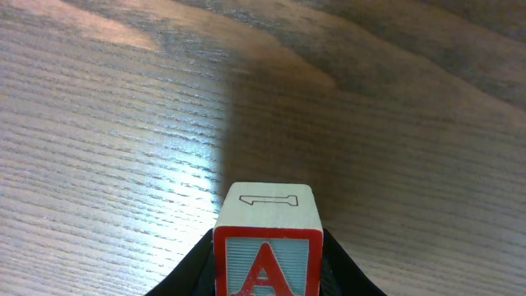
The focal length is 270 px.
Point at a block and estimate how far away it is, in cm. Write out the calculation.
Position in the image: (267, 229)
Edges: (213, 239), (322, 239)
Size in the image = 322 - 213 = 109 px
Physical size: about 2.9 cm
Distance = focal length * physical size / size in the image = 270 * 2.9 / 109 = 7.2 cm
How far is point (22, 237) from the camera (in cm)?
11.2
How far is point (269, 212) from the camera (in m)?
0.076
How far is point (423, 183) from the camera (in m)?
0.097
